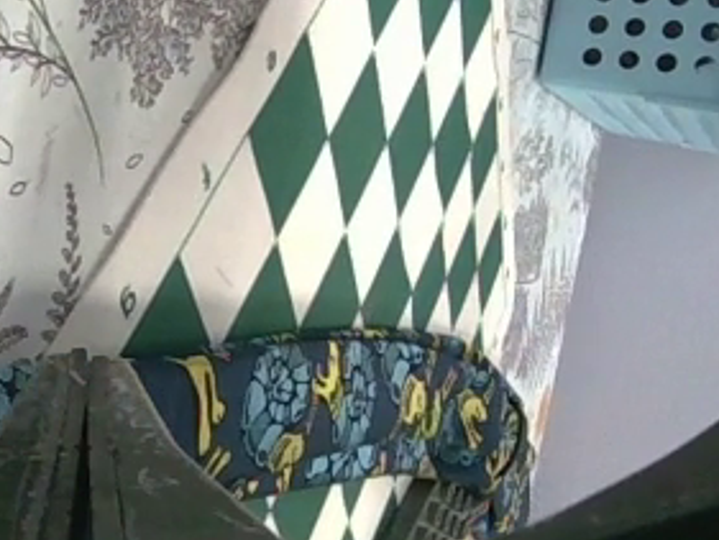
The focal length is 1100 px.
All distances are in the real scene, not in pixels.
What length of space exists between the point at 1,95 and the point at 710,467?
12.8cm

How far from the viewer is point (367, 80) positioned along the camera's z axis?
32.1cm

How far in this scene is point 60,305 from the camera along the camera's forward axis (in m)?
0.192

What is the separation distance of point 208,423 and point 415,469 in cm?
19.8

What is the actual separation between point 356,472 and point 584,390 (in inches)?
20.07

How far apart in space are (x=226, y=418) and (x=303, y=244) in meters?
0.070

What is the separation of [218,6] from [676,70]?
343 millimetres

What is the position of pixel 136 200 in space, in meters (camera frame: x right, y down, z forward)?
(-0.044, -0.014, 0.212)

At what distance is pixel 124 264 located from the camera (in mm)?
210

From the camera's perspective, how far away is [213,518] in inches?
3.51

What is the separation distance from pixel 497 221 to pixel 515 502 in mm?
133

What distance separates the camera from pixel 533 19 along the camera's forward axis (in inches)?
20.67

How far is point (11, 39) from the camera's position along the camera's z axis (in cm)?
16.4

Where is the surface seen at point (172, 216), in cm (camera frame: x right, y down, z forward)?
(-3.9, -1.1, 22.5)

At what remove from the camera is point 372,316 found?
1.220ft

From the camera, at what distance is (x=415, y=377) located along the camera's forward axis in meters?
0.384

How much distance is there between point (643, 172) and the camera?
0.818 m

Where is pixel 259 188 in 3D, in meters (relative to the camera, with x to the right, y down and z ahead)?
(-0.025, -0.020, 0.264)
